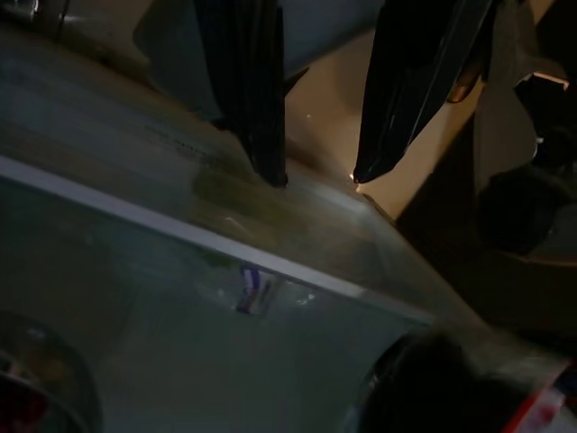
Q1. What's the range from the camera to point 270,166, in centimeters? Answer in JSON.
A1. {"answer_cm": 9.7}

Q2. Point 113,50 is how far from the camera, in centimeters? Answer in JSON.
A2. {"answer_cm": 55.5}

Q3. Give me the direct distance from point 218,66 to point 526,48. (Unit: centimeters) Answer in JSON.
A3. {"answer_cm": 49.7}

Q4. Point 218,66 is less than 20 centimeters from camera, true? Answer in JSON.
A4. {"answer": true}

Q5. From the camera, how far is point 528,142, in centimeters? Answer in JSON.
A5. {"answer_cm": 40.0}

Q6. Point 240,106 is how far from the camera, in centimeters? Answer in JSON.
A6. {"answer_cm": 7.8}

